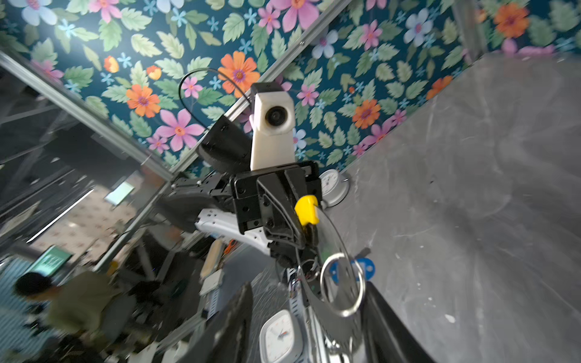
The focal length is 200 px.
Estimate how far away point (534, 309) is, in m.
0.274
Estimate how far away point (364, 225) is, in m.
0.537
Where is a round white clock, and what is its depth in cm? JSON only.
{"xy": [333, 188], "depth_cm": 64.0}
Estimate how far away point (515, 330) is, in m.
0.274
